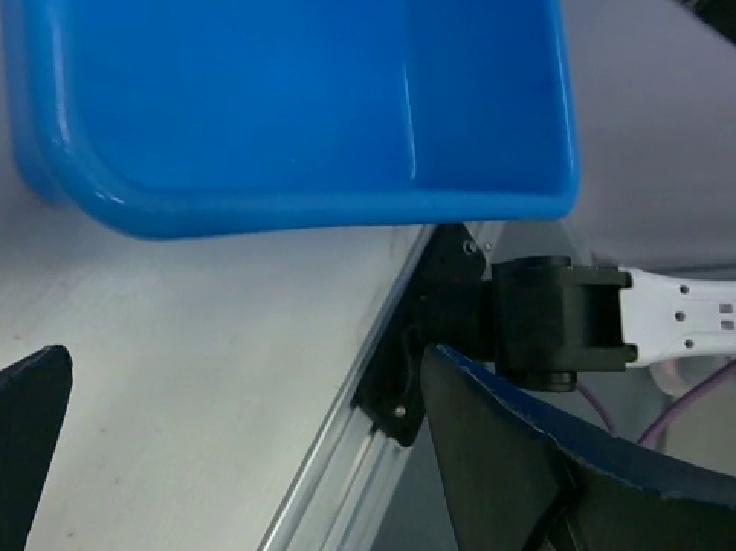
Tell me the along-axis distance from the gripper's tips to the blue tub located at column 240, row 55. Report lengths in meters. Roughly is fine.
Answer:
I'd say 0.27 meters.
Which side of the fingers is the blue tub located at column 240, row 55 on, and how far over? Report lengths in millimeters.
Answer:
Something like 20 millimeters left.
